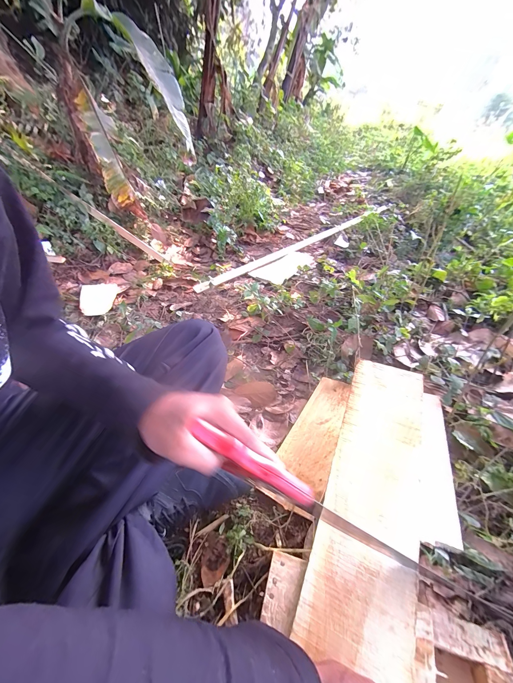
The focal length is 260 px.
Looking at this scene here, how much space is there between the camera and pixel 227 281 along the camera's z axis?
1132 millimetres

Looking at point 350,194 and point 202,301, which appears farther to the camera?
point 350,194

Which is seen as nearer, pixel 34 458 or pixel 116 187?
pixel 34 458

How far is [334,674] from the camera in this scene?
0.810 feet

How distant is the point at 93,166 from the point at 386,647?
184.6 centimetres

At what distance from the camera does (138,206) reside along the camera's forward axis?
1.276 metres

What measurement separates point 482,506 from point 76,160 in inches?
76.77

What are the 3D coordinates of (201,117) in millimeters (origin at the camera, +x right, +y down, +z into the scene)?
(-426, -1738, 2015)

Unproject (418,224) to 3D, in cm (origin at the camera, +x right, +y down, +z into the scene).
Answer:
(77.2, -55.7, 123.4)

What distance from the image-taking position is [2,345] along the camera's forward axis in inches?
10.42

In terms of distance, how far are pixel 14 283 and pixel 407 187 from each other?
226.2cm

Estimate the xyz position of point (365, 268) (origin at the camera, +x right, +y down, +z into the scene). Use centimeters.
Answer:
(47.4, -32.1, 113.2)

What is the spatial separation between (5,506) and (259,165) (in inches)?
107.51

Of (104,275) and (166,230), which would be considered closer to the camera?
(104,275)

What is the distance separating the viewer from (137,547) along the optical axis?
337mm

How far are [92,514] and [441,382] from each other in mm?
719

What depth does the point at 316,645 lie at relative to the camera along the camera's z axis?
276 mm

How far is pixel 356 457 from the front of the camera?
404mm

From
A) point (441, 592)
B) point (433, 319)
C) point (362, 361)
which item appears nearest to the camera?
point (441, 592)

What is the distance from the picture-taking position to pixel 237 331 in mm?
834

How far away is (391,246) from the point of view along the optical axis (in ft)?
4.191

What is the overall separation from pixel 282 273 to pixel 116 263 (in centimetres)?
74.9

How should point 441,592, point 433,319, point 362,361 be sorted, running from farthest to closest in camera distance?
point 433,319, point 362,361, point 441,592
